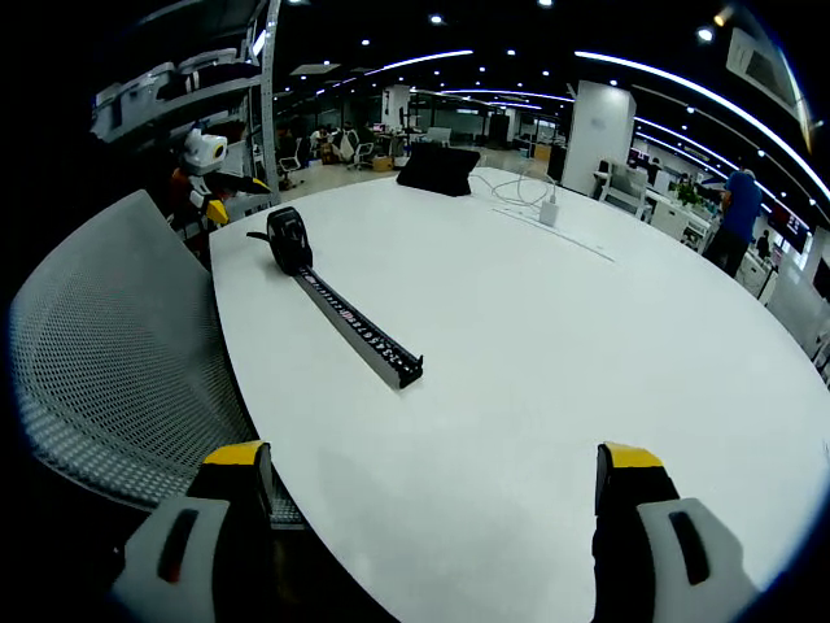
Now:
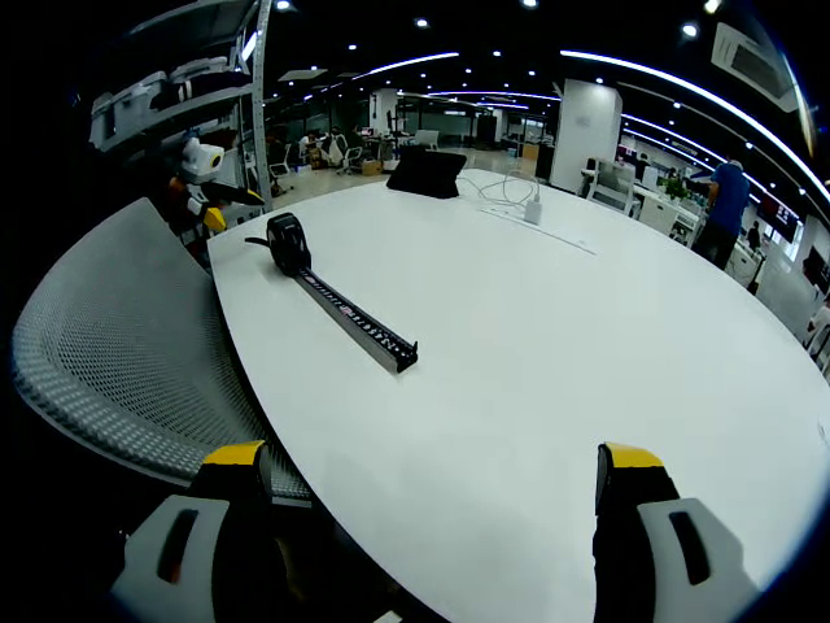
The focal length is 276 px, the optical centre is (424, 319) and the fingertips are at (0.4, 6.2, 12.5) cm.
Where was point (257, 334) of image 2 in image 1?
[252, 337]
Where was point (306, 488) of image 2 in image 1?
[297, 512]
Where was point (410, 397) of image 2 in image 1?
[412, 414]
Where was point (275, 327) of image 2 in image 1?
[270, 331]
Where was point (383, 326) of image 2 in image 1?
[385, 335]
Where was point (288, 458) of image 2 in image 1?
[278, 478]
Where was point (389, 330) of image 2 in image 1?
[392, 340]
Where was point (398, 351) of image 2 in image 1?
[401, 364]
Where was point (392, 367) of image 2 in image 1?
[394, 382]
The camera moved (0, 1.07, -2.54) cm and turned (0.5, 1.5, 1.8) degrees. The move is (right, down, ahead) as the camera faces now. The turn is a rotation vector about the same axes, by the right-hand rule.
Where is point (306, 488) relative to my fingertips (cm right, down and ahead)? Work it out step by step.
Match in image 1: (297, 512)
Lens distortion: too large to triangulate
Depth by eye ~ 16.1 cm
Right of the camera ~ -8.6 cm
Down from the camera ~ 12.4 cm
From the fingertips = (right, down, depth) - fingertips = (-8.6, 12.4, 16.1) - (0.4, 6.2, 12.5) = (-9.0, 6.2, 3.6) cm
Between the fingers? no
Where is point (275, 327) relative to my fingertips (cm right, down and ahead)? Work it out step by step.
Match in image 1: (270, 331)
Lens distortion: too large to triangulate
Depth by eye ~ 29.0 cm
Right of the camera ~ -17.4 cm
Down from the camera ~ 1.0 cm
From the fingertips = (right, down, depth) - fingertips = (-17.4, 1.0, 29.0) - (0.4, 6.2, 12.5) = (-17.8, -5.2, 16.5) cm
Between the fingers? no
